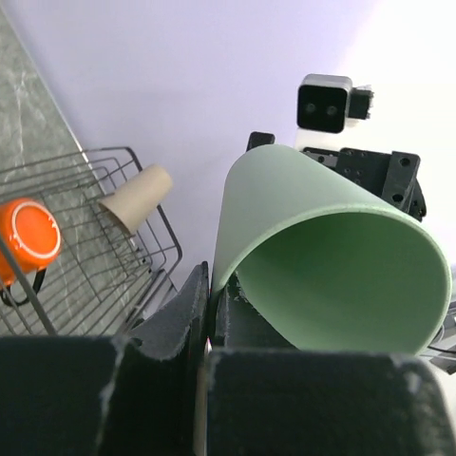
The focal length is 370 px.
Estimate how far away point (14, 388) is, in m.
0.031
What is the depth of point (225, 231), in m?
0.141
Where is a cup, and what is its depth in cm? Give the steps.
Location: (138, 197)
Edge pixels: (127, 181), (152, 209)
Span in pixels = √((152 − 127)² + (209 − 181)²) = 38 px
Real span ≈ 6.8 cm
Distance from the camera = focal length × real span / span in pixels = 370 × 6.8 / 38 = 66.2 cm
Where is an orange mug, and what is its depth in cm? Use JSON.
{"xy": [27, 227], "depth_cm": 42.1}
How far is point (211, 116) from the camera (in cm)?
77.0
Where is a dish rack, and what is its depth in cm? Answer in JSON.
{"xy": [106, 275], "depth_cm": 70.8}
